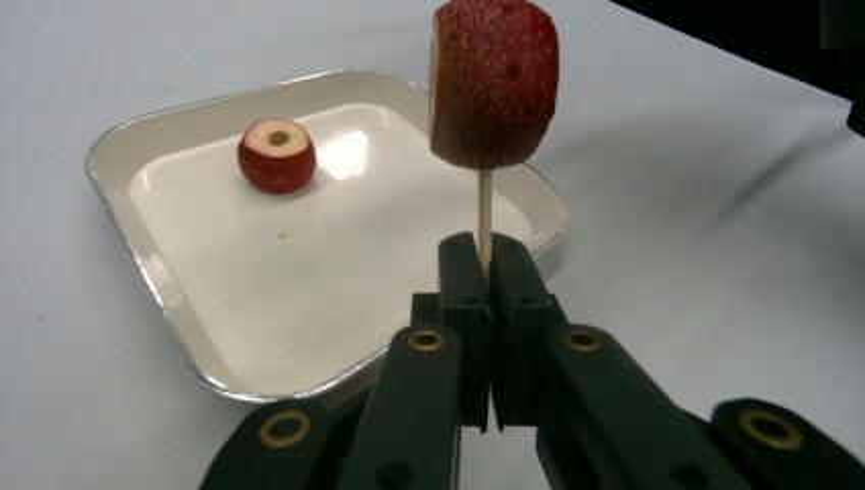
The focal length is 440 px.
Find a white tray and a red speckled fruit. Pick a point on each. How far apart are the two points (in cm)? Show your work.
White tray: pixel (284, 274), depth: about 16.1 cm
Red speckled fruit: pixel (274, 148), depth: about 17.8 cm
Difference across the image: about 5.1 cm
Depth difference = 17.8 - 16.1 = 1.7 cm
Distance = sqrt(difference across the image^2 + depth difference^2) = sqrt(5.1^2 + 1.7^2) = 5.4 cm
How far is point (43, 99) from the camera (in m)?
0.22
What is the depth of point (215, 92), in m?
0.24
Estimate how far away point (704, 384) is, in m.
0.15
